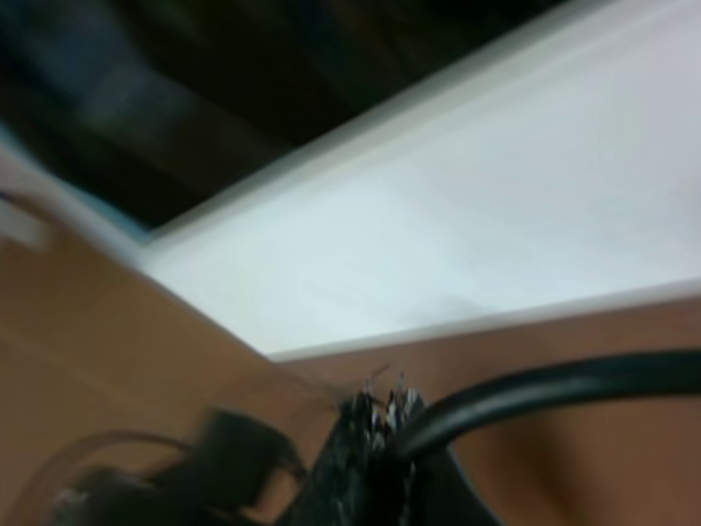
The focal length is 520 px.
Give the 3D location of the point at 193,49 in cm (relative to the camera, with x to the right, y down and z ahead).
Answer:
(-35.2, -48.1, 116.1)

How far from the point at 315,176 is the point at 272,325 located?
0.47m

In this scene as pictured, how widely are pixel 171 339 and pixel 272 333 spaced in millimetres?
203

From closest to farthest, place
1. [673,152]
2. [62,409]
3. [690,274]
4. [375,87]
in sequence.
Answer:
[673,152], [690,274], [62,409], [375,87]

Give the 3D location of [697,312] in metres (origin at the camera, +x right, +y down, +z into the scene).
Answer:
(0.415, 0.060, 0.592)

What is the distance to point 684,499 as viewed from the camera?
19.32 inches

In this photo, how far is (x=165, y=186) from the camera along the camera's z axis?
34.75 inches

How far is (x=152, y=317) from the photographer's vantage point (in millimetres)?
1041

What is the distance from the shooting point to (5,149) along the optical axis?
3.008 feet

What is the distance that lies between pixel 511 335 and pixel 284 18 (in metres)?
1.01

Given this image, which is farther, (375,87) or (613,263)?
(375,87)

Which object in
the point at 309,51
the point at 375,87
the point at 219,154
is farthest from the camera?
the point at 375,87

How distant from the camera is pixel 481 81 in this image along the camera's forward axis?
50.6cm

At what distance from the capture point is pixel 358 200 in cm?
68.9

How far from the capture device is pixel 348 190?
2.231ft

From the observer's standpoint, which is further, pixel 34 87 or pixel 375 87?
pixel 375 87

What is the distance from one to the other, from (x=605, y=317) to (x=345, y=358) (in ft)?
1.62

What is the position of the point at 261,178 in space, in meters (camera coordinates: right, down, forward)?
(-0.132, -0.128, 0.778)

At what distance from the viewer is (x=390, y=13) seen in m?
1.35

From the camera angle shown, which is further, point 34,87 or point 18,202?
point 18,202

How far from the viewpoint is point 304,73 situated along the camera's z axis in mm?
1357

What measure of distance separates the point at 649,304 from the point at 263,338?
2.492ft

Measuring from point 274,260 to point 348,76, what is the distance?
77.5 centimetres
